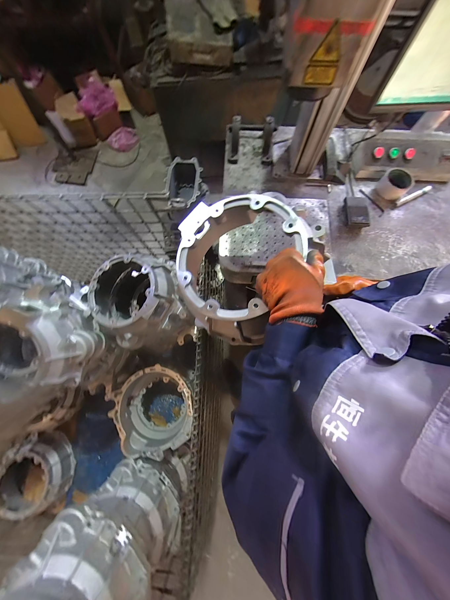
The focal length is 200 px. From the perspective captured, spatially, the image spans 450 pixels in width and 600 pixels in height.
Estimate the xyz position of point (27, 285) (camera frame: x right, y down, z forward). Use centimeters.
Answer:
(-74.7, -5.3, 76.3)

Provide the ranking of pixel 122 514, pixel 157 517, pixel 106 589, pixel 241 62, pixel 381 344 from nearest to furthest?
pixel 381 344, pixel 106 589, pixel 122 514, pixel 157 517, pixel 241 62

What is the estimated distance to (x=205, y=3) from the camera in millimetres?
1021

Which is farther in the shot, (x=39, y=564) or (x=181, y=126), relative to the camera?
(x=181, y=126)

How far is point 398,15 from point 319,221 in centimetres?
41.4

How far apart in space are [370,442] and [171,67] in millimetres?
1740

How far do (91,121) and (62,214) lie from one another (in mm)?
1882

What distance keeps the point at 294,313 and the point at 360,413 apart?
0.13 meters

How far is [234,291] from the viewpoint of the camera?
119.2 cm

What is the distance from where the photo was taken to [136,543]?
20.41 inches

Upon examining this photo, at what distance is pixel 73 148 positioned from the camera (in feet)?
5.70

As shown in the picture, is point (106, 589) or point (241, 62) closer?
point (106, 589)

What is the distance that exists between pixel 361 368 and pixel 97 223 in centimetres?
72.3

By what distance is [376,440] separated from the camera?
12.7 centimetres

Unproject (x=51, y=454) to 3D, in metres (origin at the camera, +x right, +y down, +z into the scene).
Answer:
(-0.809, 0.718, 0.938)

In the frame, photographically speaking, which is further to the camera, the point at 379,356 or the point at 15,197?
the point at 15,197

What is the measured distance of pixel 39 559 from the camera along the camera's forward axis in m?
0.46

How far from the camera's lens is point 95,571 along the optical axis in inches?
17.80

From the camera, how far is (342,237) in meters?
0.65

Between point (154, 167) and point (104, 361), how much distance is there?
1790 millimetres

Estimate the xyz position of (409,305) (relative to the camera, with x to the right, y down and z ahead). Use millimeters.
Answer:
(180, 6, 197)

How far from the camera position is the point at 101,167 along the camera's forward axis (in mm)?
1784

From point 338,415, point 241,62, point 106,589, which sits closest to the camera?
point 338,415
